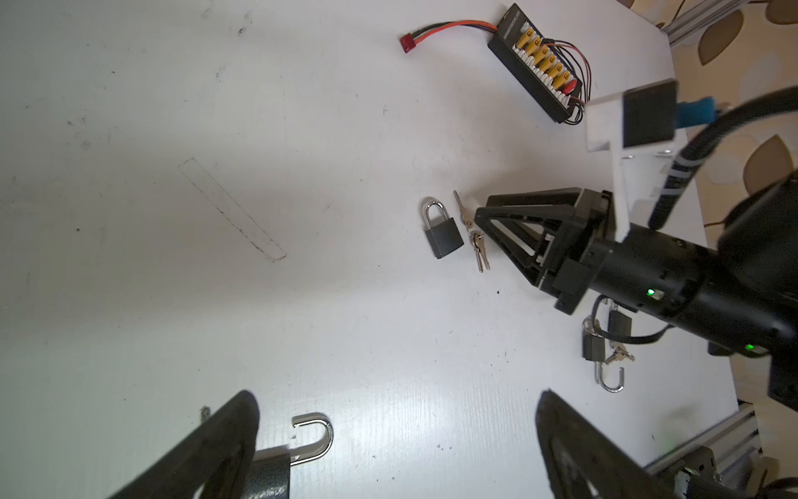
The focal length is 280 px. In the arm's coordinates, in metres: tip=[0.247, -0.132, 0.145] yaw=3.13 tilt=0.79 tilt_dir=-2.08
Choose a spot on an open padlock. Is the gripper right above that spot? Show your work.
Open padlock: at (311, 441)
Spot straight below the gripper: (317, 356)
Gap right in the image ≈ -0.001 m
Gap up in the image ≈ -0.055 m
Image right, in the arm's axes = (cos(yaw), sin(yaw)) = (cos(3.13), sin(3.13)) = (-1.000, 0.012)
Image up, in the arm's axes = (-sin(yaw), cos(yaw)) = (-0.012, -1.000)
Move = gap right · image right + gap up · image up = -0.001 · (-1.000, 0.012) + (-0.055) · (-0.012, -1.000) = (0.002, 0.055) m
New position = tip + move = (0.247, -0.132) + (0.002, 0.055) = (0.249, -0.077) m
Length of the move = √(0.002² + 0.055²) = 0.055 m
Lined up (within 0.02 m)? 0.055 ≥ 0.02, so no
